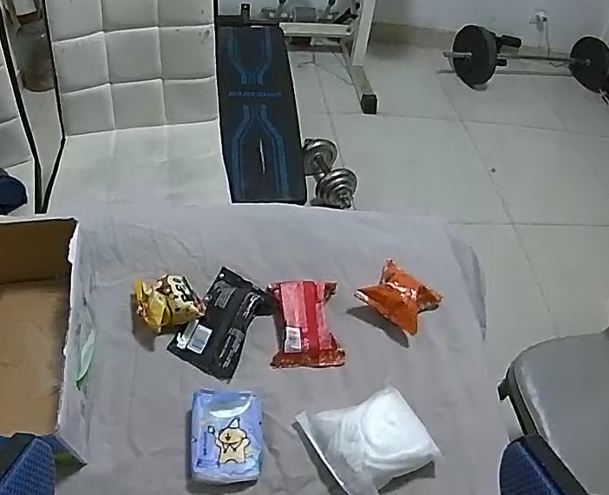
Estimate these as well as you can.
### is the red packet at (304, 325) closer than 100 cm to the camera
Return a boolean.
true

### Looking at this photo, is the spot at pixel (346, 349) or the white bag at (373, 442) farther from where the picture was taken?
the spot at pixel (346, 349)

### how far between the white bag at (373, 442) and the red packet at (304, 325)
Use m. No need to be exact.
approx. 0.16 m

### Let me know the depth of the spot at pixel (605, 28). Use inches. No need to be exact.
approx. 101 in

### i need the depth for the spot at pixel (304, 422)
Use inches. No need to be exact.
approx. 22 in

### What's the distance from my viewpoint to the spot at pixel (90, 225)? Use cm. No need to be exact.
approx. 68 cm

